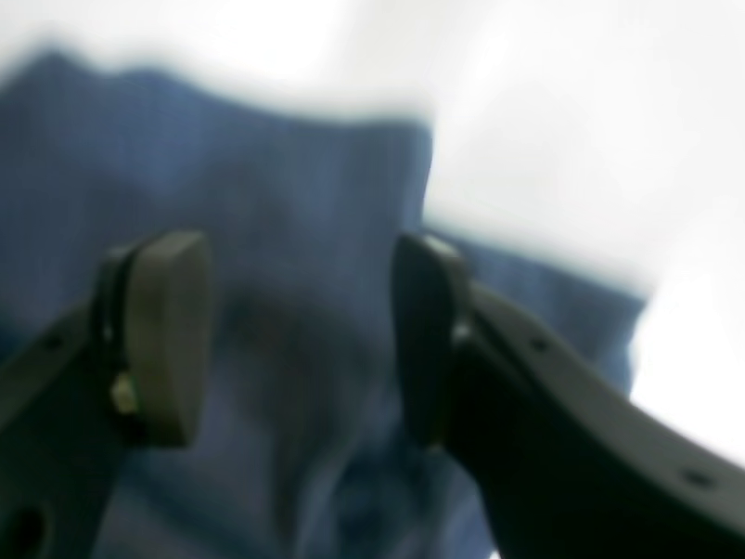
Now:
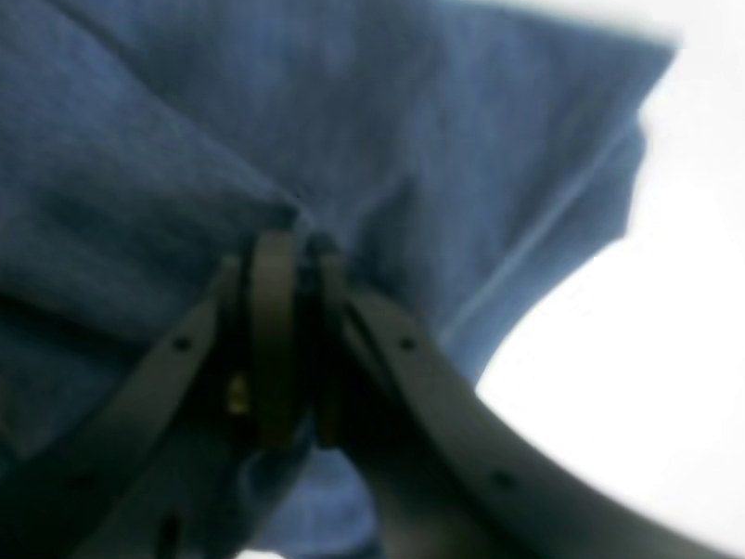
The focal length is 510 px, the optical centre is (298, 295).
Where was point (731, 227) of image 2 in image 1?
[661, 405]
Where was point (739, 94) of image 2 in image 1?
[653, 301]
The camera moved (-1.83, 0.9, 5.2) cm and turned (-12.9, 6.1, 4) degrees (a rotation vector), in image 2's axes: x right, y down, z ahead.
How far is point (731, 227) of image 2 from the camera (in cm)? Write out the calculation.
Same point in image 1: (661, 405)
Lens distortion: small
With the camera's turn undone = (661, 405) rotated by (12.9, -6.1, -4) degrees = (582, 264)
Disparity in x = 582 - 731 = -149 px
Pixels from centre = 582 - 298 = 284 px
Depth = (focal length * move right - pixels from centre * move ahead) / disparity = (510 * (-1.83) - 284 * 5.2) / (-149) = (-933.3 - 1476.8) / (-149) = -2410.1 / (-149) = 16.2 cm
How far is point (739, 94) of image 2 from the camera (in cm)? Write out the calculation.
Same point in image 1: (653, 301)
Lens distortion: small
With the camera's turn undone = (653, 301) rotated by (12.9, -6.1, -4) degrees = (582, 166)
Disparity in x = 582 - 739 = -157 px
Pixels from centre = 582 - 298 = 284 px
Depth = (focal length * move right - pixels from centre * move ahead) / disparity = (510 * (-1.83) - 284 * 5.2) / (-157) = (-933.3 - 1476.8) / (-157) = -2410.1 / (-157) = 15.4 cm
